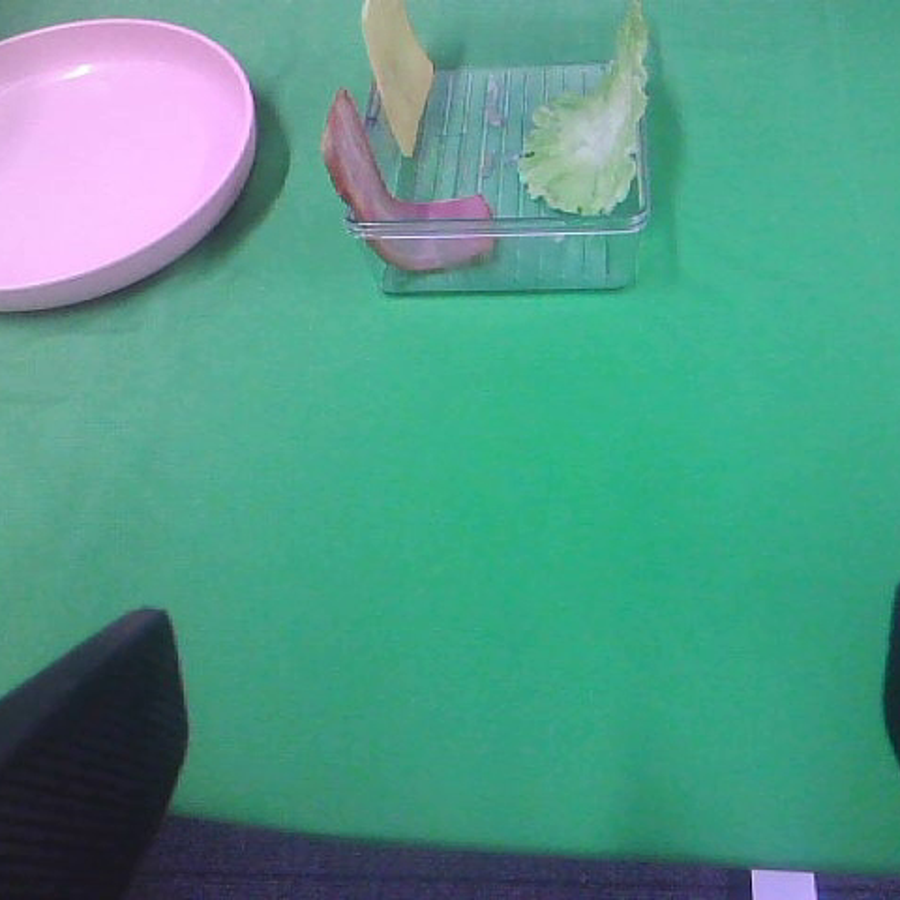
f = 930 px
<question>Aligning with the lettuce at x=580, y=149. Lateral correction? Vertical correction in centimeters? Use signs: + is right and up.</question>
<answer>4.0, 2.8</answer>
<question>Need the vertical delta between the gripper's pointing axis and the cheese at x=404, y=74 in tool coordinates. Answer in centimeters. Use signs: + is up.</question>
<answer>6.4</answer>
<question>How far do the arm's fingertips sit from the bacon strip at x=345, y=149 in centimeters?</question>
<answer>31.9</answer>
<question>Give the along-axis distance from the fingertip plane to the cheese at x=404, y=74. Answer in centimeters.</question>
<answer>42.7</answer>
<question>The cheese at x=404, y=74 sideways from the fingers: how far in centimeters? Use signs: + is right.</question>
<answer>-5.2</answer>
